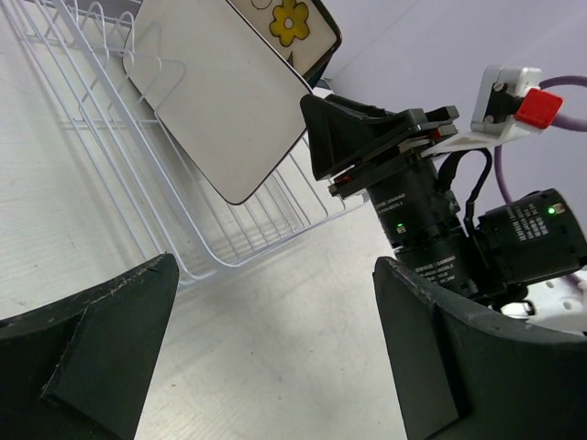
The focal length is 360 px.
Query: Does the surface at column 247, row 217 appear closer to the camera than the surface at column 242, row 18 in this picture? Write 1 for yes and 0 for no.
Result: 0
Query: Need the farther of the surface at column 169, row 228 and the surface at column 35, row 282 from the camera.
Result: The surface at column 169, row 228.
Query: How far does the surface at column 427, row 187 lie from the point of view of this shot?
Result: Approximately 10.7 inches.
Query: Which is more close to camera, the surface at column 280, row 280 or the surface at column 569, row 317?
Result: The surface at column 569, row 317.
